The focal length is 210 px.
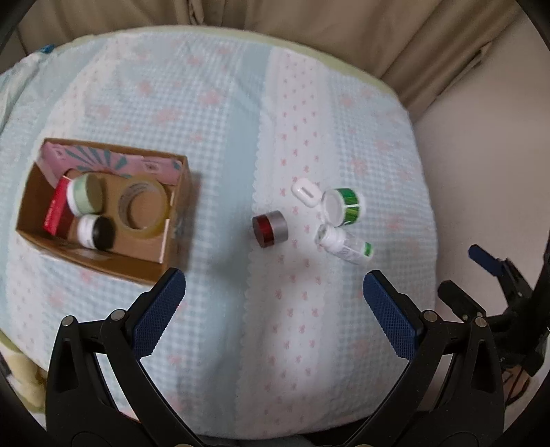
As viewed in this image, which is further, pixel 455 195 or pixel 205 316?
pixel 455 195

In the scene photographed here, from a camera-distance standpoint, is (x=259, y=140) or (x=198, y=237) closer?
(x=198, y=237)

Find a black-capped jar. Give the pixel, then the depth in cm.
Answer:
(96, 232), 22.1 cm

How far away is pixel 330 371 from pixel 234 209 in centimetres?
29.2

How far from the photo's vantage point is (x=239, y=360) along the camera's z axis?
0.23m

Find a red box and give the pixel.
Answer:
(56, 209)

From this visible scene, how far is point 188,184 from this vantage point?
0.27 m

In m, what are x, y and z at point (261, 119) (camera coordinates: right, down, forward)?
(-0.026, -0.169, 0.349)

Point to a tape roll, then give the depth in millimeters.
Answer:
(144, 209), 256 millimeters

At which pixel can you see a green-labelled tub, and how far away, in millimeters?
[341, 206], 309 millimeters

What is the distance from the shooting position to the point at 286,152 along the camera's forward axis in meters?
0.34

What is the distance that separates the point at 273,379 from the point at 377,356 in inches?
7.42

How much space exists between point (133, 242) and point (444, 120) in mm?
982

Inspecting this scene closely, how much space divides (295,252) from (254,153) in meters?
0.17

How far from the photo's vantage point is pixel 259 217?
0.27m

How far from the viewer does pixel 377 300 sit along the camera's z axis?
0.286 feet

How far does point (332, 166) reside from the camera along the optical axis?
1.178ft

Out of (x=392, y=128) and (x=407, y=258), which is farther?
(x=392, y=128)

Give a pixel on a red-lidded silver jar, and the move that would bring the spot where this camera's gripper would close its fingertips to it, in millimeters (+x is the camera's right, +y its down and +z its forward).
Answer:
(270, 228), offset (-6, -18, 128)

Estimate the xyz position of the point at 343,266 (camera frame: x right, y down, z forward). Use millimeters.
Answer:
(105, 81, 312)

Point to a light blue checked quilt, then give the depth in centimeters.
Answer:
(213, 113), 32.8 centimeters

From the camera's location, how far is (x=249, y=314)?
0.26m

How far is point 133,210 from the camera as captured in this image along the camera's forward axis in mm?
251
